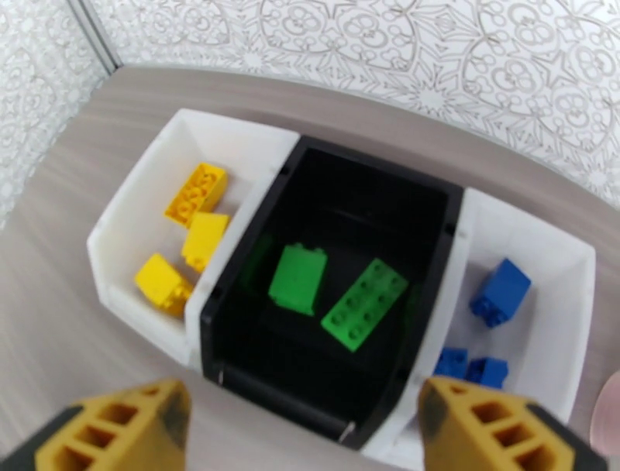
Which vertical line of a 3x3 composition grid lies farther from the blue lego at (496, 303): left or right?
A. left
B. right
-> A
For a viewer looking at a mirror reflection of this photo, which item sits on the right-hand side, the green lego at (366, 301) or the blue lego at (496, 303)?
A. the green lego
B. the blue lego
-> A
